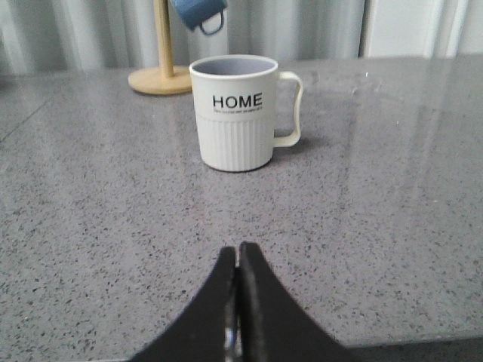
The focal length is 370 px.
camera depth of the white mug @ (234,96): 323 millimetres.
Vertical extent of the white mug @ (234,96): 95 millimetres.
